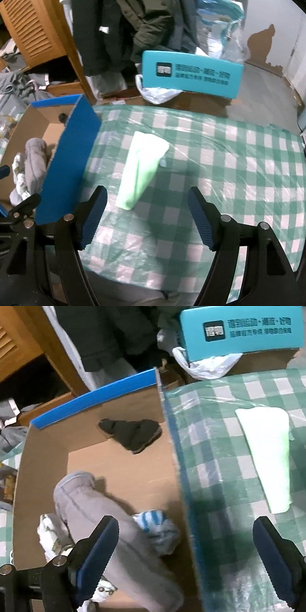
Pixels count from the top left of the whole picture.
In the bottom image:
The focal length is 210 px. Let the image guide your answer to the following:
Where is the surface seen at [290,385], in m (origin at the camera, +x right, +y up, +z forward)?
(0.243, 0.137, 0.300)

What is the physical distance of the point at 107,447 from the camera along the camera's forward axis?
14.10 inches

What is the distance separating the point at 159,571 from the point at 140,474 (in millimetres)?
161

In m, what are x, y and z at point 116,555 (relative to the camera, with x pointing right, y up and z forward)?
(-0.041, -0.099, 0.198)

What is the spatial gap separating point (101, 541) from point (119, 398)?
22.9cm

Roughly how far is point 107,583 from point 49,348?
69.9 centimetres

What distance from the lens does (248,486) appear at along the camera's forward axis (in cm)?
24.9

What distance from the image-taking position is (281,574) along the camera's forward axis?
0.199 feet

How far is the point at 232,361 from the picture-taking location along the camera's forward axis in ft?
1.47

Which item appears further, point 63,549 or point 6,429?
point 6,429

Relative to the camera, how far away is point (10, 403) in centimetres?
77.7

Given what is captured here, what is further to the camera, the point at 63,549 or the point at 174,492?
the point at 174,492

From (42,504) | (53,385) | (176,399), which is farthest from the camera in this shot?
(53,385)

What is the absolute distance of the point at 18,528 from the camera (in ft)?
0.74

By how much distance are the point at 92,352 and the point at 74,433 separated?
0.911 ft

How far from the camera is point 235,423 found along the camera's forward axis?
0.975ft

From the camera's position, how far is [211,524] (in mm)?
242
